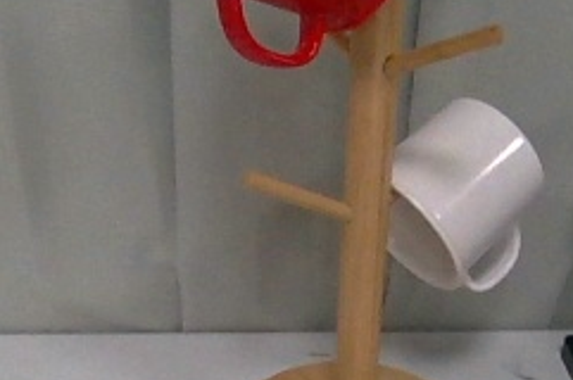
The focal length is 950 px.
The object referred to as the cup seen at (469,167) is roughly 0.092 meters long.
